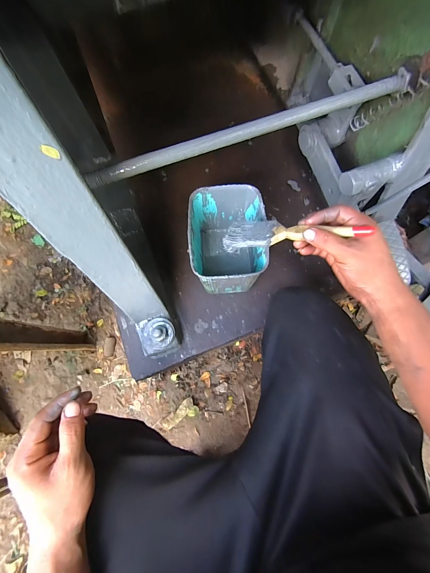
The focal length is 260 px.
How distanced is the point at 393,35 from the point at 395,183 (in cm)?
20.3

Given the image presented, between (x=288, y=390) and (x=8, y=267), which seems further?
(x=8, y=267)

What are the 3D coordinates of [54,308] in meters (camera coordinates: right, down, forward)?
(-0.450, 0.060, 0.738)

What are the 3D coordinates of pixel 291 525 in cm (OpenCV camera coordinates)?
(8.9, 27.3, 30.1)

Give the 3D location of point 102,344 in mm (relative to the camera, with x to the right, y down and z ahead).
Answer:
(-298, 152, 698)

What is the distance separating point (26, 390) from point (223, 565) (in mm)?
611

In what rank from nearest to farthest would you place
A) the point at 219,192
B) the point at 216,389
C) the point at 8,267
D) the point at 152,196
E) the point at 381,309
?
the point at 381,309 < the point at 219,192 < the point at 152,196 < the point at 216,389 < the point at 8,267

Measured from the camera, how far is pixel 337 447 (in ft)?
1.057

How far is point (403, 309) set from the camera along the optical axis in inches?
10.58

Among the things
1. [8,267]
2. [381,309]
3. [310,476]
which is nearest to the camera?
[381,309]

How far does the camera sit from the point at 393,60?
35.3 cm

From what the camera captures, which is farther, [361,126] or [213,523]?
[361,126]

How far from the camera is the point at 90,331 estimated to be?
0.710 meters

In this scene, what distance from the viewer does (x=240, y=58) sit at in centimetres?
63.3

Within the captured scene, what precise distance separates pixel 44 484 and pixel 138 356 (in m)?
0.273

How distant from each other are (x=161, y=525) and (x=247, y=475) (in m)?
0.110

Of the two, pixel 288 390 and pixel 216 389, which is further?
pixel 216 389

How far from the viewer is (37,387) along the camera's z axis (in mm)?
673

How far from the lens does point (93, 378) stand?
671 mm

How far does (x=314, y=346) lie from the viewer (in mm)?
373

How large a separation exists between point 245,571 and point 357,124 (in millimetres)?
657

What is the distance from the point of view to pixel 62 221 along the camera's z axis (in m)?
0.255

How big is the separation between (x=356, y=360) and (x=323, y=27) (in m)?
0.567
